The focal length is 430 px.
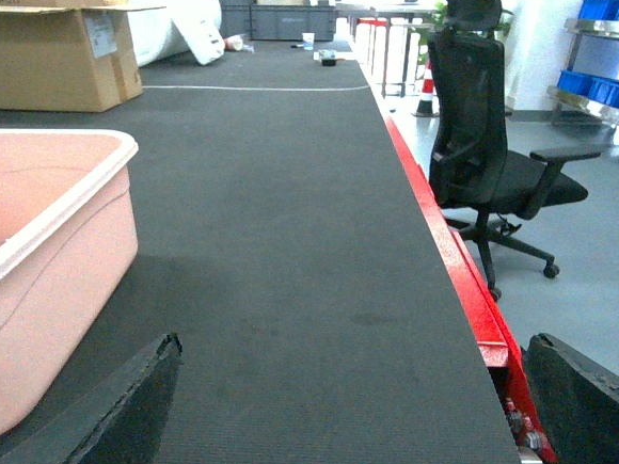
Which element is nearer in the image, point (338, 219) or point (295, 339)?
point (295, 339)

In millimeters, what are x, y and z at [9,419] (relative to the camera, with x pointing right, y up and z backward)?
(-216, -135, -301)

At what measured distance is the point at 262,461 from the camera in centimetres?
30.0

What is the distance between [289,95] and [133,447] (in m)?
1.377

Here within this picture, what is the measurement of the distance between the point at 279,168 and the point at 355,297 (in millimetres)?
419

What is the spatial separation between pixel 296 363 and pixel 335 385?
4.2 centimetres

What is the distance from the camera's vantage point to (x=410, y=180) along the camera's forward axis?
77.3 cm

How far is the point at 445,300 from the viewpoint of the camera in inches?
18.17

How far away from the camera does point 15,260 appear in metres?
0.276

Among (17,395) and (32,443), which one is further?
(17,395)

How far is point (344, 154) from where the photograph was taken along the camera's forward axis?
0.892 metres

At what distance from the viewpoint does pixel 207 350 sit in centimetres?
39.4

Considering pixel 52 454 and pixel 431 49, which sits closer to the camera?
pixel 52 454

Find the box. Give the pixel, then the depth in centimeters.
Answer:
(59, 252), 34.3 centimeters

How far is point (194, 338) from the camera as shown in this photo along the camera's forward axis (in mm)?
408

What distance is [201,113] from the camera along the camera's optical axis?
3.844 ft

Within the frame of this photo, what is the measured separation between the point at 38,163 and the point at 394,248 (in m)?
0.438

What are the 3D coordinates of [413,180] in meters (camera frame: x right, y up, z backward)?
(0.187, 0.091, -0.775)

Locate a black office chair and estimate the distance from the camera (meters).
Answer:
(485, 124), 1.531 meters
